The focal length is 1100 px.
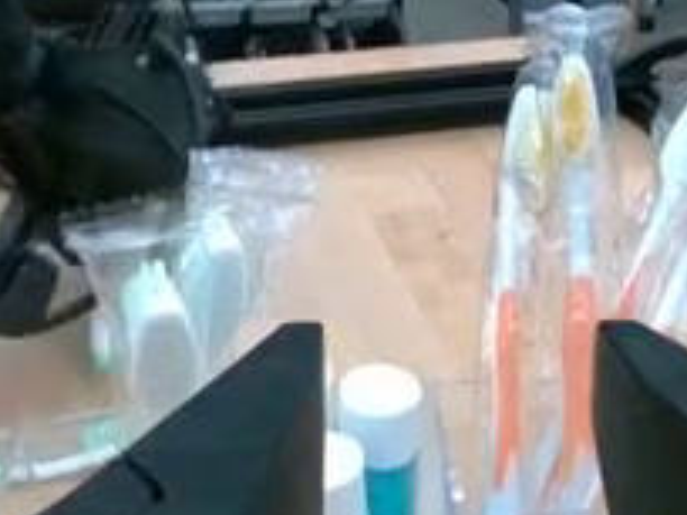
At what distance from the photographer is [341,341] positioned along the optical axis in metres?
0.506

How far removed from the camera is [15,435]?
17.58 inches

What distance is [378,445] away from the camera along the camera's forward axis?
0.989ft

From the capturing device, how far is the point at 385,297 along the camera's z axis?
539 mm

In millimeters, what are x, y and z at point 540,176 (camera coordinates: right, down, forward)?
(61, -25, 333)

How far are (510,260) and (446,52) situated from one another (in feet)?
1.753

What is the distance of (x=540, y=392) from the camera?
1.092 ft

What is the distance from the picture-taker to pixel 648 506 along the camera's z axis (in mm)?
92

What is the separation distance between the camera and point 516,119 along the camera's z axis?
34.1cm

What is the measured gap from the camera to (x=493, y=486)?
1.099ft

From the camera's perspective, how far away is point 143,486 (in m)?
0.072

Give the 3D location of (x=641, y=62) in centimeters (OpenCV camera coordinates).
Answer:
(20.8, -13.7, 74.9)

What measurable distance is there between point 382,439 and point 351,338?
20.8 cm

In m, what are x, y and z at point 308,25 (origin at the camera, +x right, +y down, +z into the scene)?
(-0.078, -0.524, 2.421)
